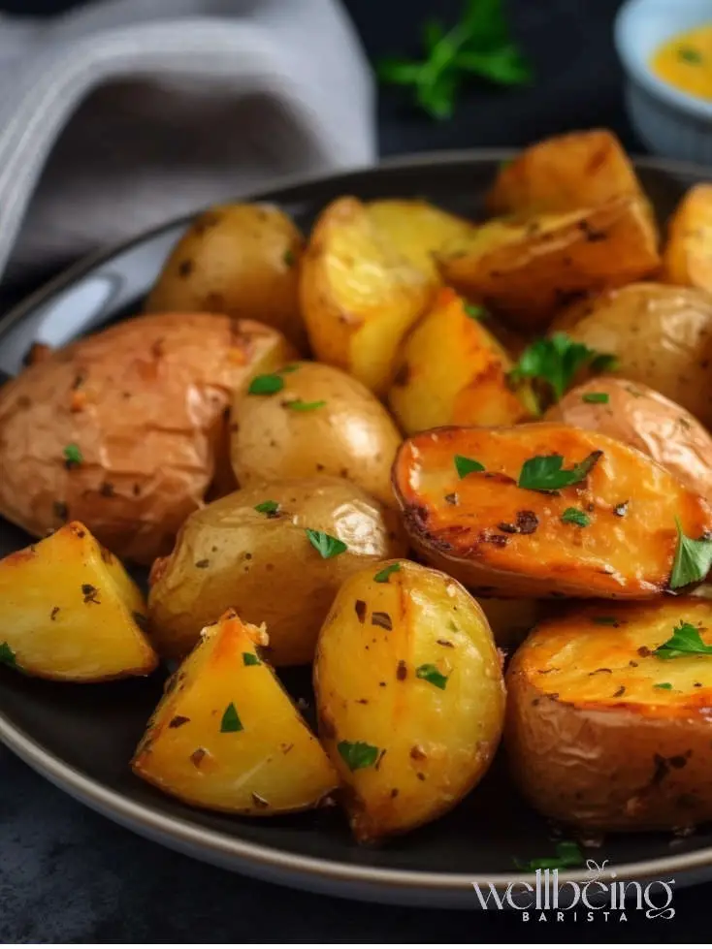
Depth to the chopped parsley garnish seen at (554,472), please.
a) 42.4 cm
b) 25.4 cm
a

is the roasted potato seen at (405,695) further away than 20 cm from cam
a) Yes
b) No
a

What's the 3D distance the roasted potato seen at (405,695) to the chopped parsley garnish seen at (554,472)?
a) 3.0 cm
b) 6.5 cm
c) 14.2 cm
b

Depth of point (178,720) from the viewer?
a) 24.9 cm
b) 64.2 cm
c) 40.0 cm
c

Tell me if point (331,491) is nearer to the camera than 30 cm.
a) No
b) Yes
a

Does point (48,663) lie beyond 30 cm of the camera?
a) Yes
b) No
a

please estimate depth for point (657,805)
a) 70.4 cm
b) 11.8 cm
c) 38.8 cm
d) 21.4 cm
c

